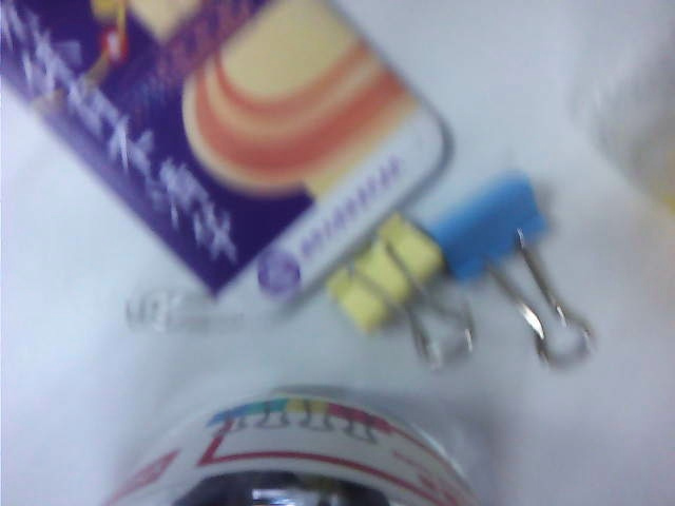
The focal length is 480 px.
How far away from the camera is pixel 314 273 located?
121 mm

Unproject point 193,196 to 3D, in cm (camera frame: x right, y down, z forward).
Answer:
(-3.7, -1.4, 11.8)

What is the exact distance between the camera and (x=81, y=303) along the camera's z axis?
0.124 meters

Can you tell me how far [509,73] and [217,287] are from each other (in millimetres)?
92

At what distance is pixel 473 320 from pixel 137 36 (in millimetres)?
109

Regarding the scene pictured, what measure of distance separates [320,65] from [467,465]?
10.9cm

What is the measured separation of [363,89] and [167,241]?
0.062 metres

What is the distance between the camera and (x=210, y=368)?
0.125 m

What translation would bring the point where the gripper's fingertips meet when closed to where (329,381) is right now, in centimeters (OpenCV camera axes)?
(0.5, -0.3, 2.9)

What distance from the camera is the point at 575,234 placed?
0.407 feet

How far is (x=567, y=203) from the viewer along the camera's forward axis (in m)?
0.124

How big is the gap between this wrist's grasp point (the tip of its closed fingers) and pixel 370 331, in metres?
0.035

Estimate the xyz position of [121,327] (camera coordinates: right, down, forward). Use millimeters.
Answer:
(-57, 20, 124)

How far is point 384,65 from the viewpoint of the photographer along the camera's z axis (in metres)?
0.120

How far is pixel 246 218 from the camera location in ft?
0.390

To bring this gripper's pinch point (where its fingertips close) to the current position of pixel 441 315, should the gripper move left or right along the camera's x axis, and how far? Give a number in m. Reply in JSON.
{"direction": "right", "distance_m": 0.034}

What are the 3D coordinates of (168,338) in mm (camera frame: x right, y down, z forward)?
(-45, 23, 125)

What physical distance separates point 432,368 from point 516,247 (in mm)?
38

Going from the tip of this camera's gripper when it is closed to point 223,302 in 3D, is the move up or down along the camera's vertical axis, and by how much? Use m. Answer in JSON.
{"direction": "up", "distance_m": 0.024}

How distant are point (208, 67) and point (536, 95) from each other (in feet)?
0.270

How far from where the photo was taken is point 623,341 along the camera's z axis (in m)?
0.126

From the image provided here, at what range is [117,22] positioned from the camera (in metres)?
0.116
